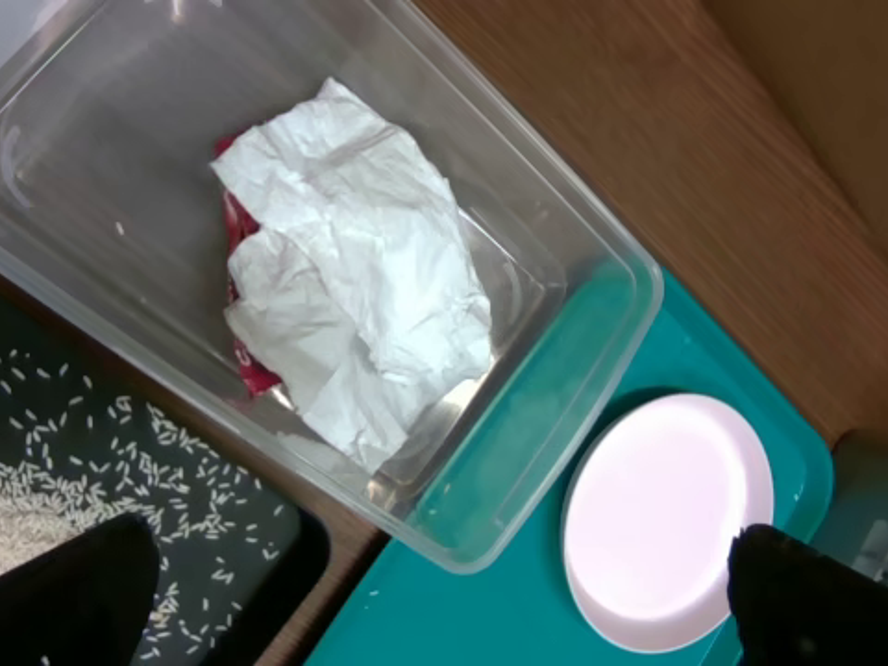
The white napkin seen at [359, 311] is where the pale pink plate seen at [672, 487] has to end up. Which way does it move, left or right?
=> left
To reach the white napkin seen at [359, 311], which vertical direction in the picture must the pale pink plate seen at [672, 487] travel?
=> up
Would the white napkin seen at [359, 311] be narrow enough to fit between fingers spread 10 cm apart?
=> no
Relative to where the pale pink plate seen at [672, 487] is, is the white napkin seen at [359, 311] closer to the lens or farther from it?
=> closer
